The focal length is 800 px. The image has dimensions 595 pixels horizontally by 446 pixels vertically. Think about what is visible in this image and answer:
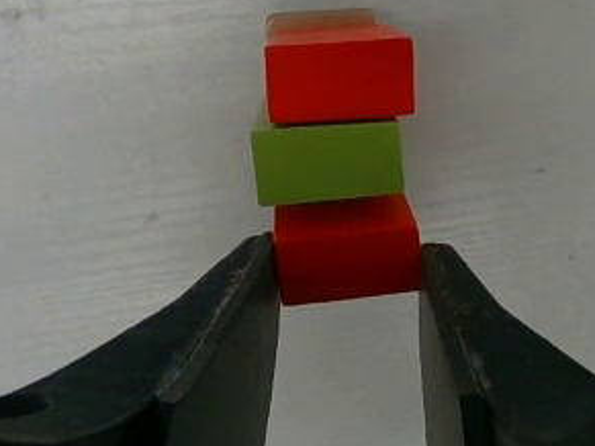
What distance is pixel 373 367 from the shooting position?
0.23m

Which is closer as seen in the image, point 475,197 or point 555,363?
point 555,363

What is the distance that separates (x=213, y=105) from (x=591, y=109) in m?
0.10

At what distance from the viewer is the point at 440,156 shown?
0.21 m

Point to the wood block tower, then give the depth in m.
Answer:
[334,119], 0.131 m

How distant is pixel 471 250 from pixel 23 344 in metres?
0.12

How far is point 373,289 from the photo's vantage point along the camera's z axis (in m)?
0.14

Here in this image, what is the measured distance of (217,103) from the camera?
0.20 meters

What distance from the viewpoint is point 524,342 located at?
0.09 m

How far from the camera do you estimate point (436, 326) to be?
0.345ft

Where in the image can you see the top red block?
(342,80)

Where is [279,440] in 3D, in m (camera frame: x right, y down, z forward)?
(-0.004, 0.061, 0.232)

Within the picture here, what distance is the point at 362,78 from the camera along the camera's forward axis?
128 mm

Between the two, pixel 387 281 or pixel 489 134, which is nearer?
pixel 387 281

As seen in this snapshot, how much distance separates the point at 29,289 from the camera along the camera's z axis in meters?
0.22

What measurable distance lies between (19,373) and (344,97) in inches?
5.58

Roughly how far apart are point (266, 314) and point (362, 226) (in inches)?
0.92

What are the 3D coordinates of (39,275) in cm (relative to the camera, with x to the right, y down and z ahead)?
(-6.7, 1.3, 21.9)

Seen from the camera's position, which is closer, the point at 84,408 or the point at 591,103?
the point at 84,408
